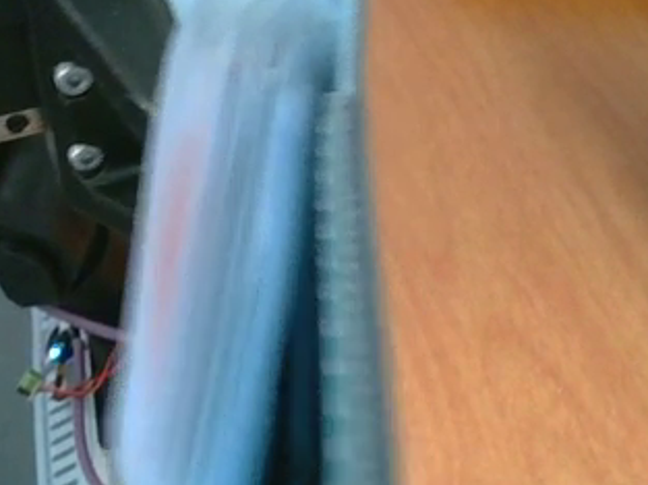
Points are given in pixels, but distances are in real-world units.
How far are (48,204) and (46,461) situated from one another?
0.591 feet

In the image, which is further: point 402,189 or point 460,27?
point 460,27

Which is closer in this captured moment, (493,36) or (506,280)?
(506,280)

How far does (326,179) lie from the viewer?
0.068 meters

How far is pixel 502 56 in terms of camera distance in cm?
49.2

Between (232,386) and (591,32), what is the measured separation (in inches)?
17.84

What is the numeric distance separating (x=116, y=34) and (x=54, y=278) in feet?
0.954

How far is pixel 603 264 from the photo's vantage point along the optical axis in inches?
15.64

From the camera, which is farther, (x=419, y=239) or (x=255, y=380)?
(x=419, y=239)

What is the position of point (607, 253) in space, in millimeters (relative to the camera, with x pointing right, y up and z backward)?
(131, -6, -399)

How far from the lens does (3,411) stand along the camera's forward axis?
0.520 metres

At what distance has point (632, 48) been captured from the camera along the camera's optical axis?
1.490 ft

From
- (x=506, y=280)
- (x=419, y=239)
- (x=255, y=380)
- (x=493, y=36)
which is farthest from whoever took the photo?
(x=493, y=36)

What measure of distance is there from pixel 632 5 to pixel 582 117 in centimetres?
7.5

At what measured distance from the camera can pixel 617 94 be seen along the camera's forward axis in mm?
444

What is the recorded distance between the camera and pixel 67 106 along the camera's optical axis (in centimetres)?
16.4

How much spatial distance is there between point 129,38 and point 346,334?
0.316 ft

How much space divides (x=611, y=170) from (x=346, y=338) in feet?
1.260

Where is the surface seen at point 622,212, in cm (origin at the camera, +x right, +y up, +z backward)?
(14.0, 1.4, -40.7)

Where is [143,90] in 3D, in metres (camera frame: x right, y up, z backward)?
(-0.031, 0.026, -0.138)

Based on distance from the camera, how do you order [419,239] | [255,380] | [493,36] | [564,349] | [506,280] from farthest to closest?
[493,36], [419,239], [506,280], [564,349], [255,380]

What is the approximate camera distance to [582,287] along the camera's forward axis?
396 millimetres

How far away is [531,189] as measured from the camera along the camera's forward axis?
0.436 m
